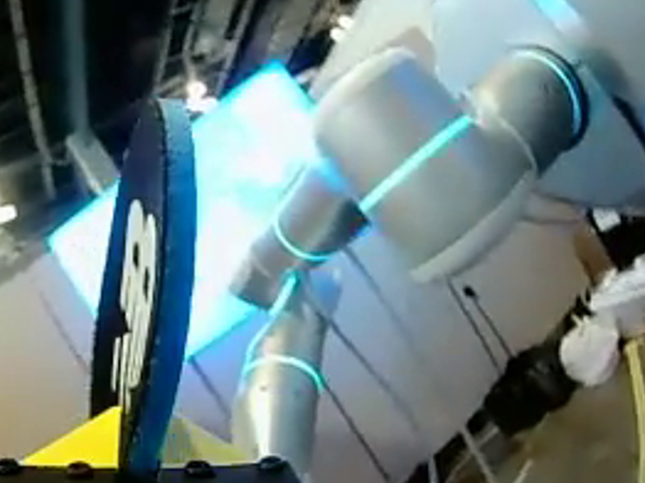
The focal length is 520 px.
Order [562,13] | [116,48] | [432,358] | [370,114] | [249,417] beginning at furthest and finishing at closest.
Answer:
[116,48] → [432,358] → [249,417] → [562,13] → [370,114]

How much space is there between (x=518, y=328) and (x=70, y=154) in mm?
6826

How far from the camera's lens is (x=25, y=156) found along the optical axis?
21.331 feet

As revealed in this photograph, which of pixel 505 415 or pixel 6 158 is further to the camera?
pixel 6 158

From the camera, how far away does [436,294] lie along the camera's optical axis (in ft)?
8.257

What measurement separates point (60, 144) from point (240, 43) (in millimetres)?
3293

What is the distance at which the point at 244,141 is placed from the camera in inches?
63.79

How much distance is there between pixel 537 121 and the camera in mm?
459

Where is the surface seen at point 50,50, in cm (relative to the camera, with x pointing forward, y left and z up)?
(543.5, 322.4, 238.0)

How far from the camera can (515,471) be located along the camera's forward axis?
1913mm

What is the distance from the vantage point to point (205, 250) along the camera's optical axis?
1627 millimetres

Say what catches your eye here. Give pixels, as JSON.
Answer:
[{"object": "insole", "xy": [148, 257]}]

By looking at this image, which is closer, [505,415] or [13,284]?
[13,284]

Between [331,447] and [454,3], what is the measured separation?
199.9 centimetres

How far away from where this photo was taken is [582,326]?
7.244ft

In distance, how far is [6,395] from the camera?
6.055 feet

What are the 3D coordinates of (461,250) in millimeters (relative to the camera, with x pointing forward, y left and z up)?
(391, -108, -7)

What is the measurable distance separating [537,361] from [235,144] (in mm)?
1700
